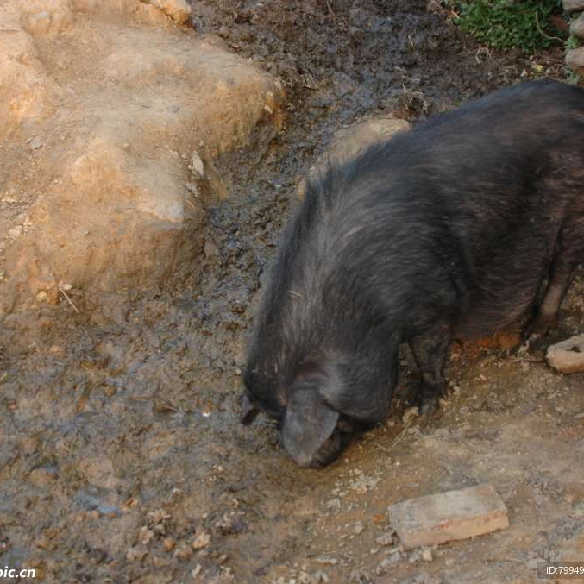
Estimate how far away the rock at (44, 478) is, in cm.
362.1
